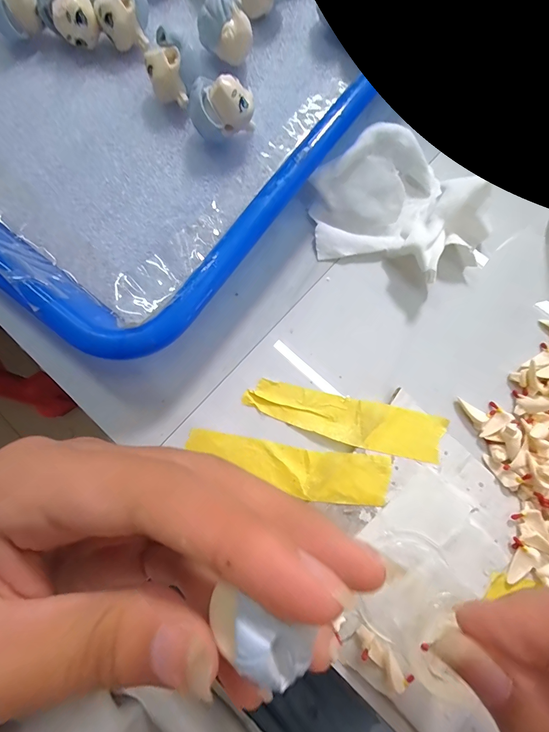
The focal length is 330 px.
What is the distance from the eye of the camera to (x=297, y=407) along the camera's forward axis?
0.143 meters

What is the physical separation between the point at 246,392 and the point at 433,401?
0.082 meters

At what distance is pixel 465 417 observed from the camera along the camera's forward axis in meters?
0.146

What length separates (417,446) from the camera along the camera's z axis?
0.455 feet

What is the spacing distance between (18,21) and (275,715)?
1.475 feet

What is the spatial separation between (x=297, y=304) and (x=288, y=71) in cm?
12.3

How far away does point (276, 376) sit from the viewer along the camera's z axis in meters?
0.146

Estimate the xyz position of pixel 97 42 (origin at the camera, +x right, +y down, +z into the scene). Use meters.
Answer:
(-0.088, -0.161, 0.158)

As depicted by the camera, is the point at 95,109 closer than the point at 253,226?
No

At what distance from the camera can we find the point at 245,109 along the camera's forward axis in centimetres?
14.1

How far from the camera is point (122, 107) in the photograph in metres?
0.156

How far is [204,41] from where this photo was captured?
15.7 centimetres

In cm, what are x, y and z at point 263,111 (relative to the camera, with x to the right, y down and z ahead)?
(-0.5, -12.7, 16.1)

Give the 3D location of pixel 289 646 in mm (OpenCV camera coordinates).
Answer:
(3, 54, 65)

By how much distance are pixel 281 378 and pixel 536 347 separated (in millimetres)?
117

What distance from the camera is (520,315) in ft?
0.510

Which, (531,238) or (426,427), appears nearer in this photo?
(426,427)

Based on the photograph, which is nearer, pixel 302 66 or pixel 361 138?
pixel 361 138

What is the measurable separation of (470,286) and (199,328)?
12.7cm

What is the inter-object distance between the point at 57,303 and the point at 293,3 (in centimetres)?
20.4

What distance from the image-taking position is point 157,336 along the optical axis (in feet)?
0.385
